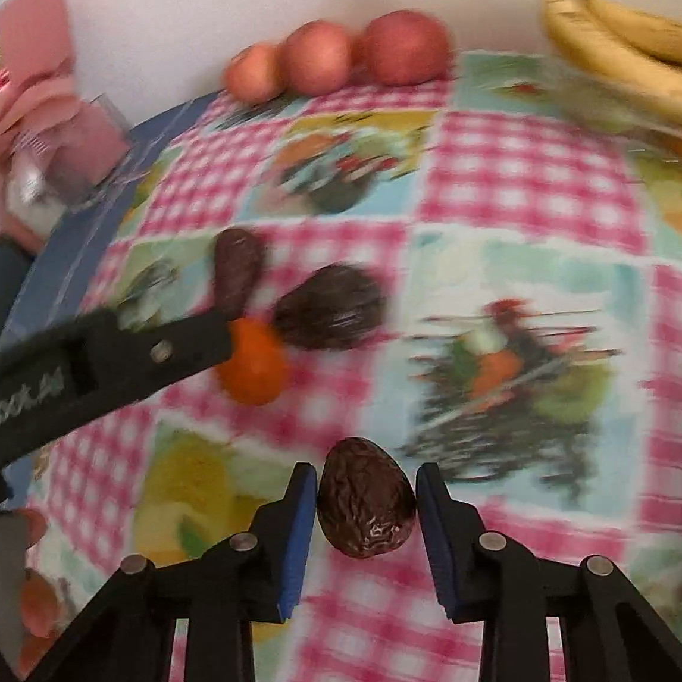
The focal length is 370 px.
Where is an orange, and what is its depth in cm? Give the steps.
Position in the image: (253, 377)
Edge pixels: (242, 404), (267, 325)
Size in pixels = sqrt((267 - 242)^2 + (404 - 325)^2) = 83 px
Actual size ≈ 3.5 cm
Distance = focal length * actual size / size in pixels = 370 * 3.5 / 83 = 15.6 cm
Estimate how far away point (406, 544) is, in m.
0.134
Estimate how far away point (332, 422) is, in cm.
15.8
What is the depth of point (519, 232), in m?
0.154
